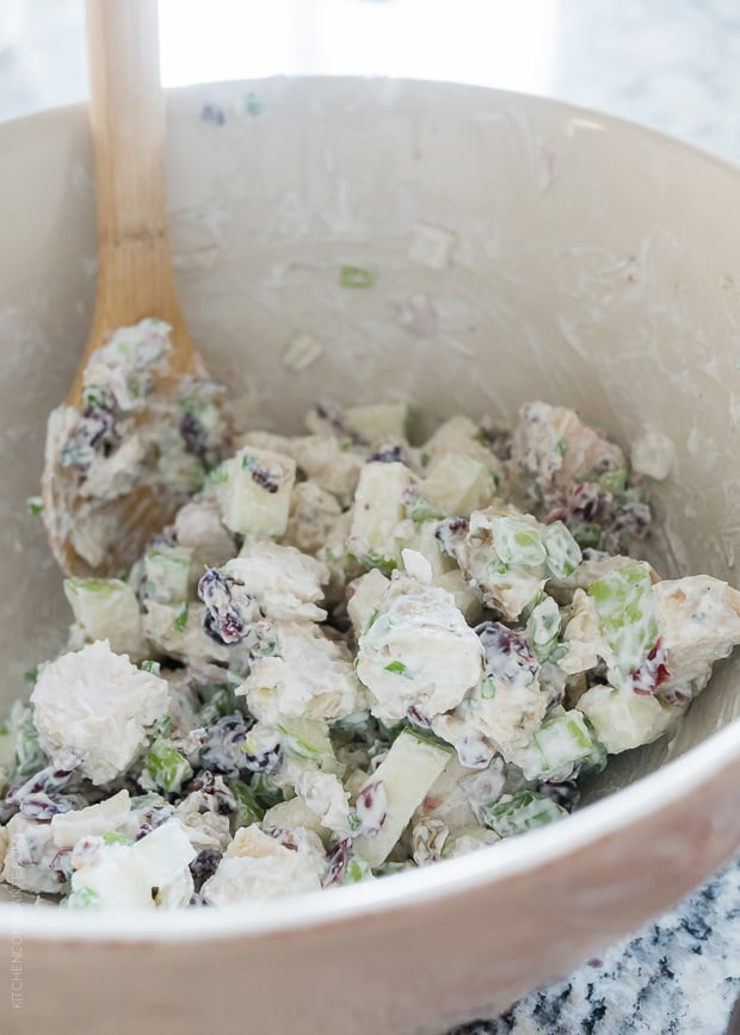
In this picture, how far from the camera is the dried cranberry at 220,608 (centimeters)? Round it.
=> The dried cranberry at 220,608 lies at roughly 32 cm from the camera.
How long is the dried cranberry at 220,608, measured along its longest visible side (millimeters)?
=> The physical length of the dried cranberry at 220,608 comes to roughly 15 mm.
